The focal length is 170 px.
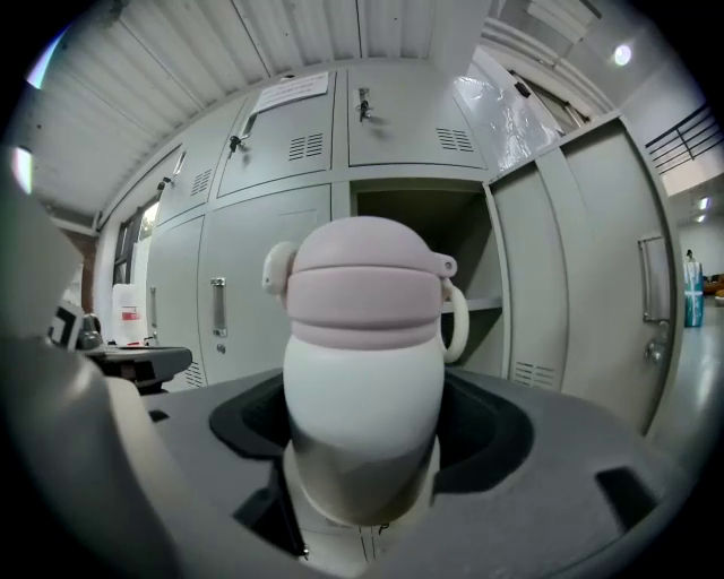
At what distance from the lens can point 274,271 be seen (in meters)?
0.062

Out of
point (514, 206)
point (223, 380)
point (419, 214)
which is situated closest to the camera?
point (514, 206)

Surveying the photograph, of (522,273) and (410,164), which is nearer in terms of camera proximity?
(522,273)

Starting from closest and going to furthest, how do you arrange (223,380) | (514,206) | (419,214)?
(514,206) → (223,380) → (419,214)

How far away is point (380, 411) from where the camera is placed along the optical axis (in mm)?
50

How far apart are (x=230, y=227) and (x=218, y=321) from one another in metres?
0.177

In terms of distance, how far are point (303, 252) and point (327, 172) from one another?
27.2 cm

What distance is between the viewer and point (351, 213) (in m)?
0.254

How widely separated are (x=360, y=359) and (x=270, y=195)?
32.7cm

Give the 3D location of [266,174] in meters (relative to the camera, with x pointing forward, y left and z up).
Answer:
(0.268, 0.186, 0.214)

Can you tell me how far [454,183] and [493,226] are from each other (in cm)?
10.2

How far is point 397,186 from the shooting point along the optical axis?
266 millimetres

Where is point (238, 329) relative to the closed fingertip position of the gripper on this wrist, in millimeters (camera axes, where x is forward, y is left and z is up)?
(148, 211, -23)

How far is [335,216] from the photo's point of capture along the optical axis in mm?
253

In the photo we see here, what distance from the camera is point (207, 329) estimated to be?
25.9cm

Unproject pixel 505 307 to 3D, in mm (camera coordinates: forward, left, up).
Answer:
(231, -232, -34)

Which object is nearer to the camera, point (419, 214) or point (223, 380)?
point (223, 380)

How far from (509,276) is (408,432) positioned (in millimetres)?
302

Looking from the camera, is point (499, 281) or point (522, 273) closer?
point (522, 273)

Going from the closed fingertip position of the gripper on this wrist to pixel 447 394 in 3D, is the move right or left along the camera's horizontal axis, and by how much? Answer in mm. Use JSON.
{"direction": "right", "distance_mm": 45}

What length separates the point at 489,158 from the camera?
243mm

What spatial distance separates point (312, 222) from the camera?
25.5 cm

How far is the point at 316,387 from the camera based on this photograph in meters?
0.053

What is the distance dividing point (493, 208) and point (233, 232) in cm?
46.7

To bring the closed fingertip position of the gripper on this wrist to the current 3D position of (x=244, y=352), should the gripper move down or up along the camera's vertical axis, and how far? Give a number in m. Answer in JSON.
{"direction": "down", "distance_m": 0.062}

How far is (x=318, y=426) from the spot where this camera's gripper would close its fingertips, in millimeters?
56

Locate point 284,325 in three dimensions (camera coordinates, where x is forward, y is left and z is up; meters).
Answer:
(0.250, 0.123, -0.061)
